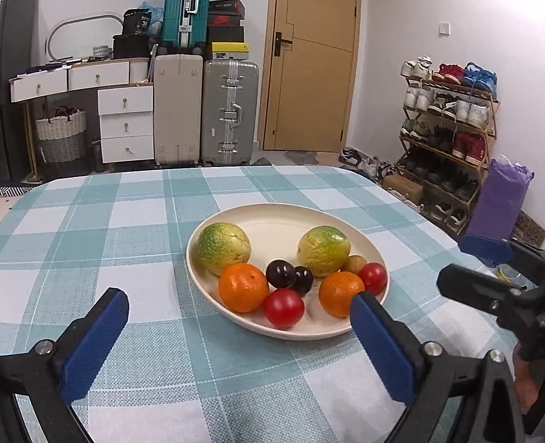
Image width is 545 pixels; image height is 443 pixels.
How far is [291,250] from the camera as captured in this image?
1.109 feet

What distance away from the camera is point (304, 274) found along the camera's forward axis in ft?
0.88

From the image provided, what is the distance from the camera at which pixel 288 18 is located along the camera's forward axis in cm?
206.7

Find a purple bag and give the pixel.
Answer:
(503,201)

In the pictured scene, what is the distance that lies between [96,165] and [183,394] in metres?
1.96

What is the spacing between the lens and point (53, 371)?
4.6cm

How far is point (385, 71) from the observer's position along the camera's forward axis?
2.40m

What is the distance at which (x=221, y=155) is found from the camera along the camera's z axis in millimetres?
1824

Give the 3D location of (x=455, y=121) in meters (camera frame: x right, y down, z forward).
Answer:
(1.293, -0.661, 1.417)

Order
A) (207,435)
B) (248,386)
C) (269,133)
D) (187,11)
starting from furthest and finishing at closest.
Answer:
1. (269,133)
2. (187,11)
3. (248,386)
4. (207,435)

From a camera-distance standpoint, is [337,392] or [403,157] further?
[403,157]

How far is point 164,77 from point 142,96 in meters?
0.19

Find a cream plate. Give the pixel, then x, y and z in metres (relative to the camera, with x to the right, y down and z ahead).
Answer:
[275,221], at (0.005, 0.000, 0.382)

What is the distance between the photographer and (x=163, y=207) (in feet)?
1.30

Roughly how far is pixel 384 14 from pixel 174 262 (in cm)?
332.4

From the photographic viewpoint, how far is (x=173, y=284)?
0.864 ft

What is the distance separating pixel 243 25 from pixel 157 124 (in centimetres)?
131.8

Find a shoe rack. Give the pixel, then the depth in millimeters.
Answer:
(447, 137), 1622 millimeters

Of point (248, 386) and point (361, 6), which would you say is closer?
point (248, 386)

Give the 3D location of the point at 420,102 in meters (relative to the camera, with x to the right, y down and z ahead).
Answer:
(1.192, -0.902, 1.694)
